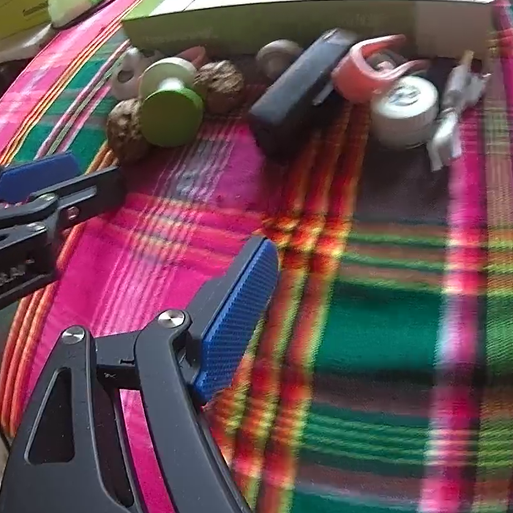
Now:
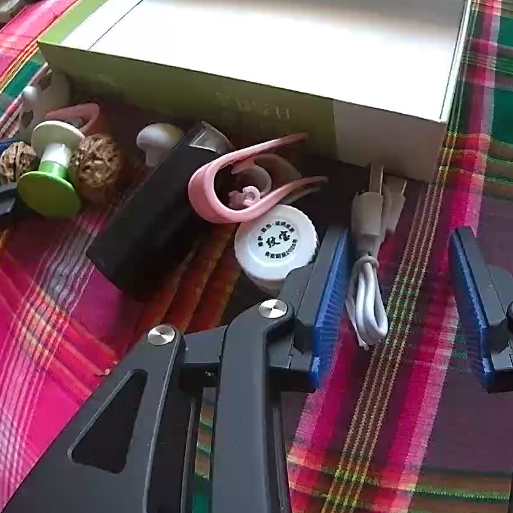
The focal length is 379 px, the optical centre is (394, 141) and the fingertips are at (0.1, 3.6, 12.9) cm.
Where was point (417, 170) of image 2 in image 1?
[479, 47]
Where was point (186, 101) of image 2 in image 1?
[287, 31]
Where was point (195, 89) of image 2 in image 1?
[294, 19]
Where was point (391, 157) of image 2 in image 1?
[457, 43]
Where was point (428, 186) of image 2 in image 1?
[487, 60]
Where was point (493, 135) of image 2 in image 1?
out of view
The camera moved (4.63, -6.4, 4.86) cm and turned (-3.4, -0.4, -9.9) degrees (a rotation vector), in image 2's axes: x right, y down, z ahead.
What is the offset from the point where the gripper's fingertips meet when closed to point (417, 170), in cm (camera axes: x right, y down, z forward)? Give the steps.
Same point in image 1: (479, 47)
Lens distortion: small
With the camera's turn undone = (479, 47) rotated by (3.4, 0.4, 9.9) degrees = (500, 39)
Disparity in y = 39 - 170 = -131 px
Pixels from centre = 39 - 141 = -102 px
Depth = (focal length × move down - pixels from centre × move ahead) / disparity = (379 × (-6.4) - (-102) × 4.86) / (-131) = (-2425.6 - (-495.72)) / (-131) = -1929.88 / (-131) = 14.7 cm
Right of the camera = (x - centre x) × depth / focal length = (417 - 394) × 14.7 / 379 = 0.9 cm
Down from the camera = (y - centre y) × depth / focal length = (170 - 141) × 14.7 / 379 = 1.1 cm
Offset = (right, down, depth) - fingertips = (0.9, 1.1, 14.7) - (0.1, 3.6, 12.9) = (0.8, -2.5, 1.8) cm
Between the fingers? no
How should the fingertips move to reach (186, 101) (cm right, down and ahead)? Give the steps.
Same point in image 1: (287, 31)
Lens distortion: too large to triangulate
Estimated depth ≈ 14.6 cm
Right of the camera ≈ -9.0 cm
Down from the camera ≈ -1.7 cm
Offset = (right, down, depth) - fingertips = (-9.0, -1.7, 14.6) - (0.1, 3.6, 12.9) = (-9.1, -5.3, 1.7) cm
Between the fingers? no
